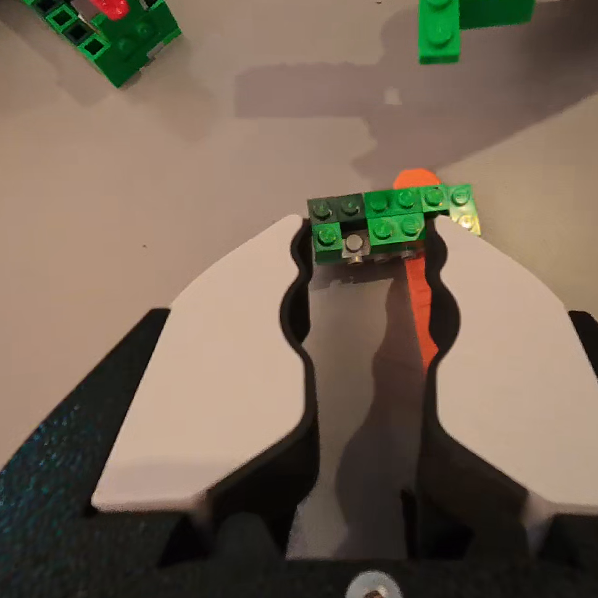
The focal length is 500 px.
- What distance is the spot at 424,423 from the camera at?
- 3.0 inches.
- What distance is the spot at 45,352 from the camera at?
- 6.7 inches.
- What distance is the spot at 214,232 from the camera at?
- 6.6 inches.
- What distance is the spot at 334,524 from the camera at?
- 5.8 inches.
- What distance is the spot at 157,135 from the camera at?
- 7.0 inches.
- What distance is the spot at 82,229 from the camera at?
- 6.9 inches.
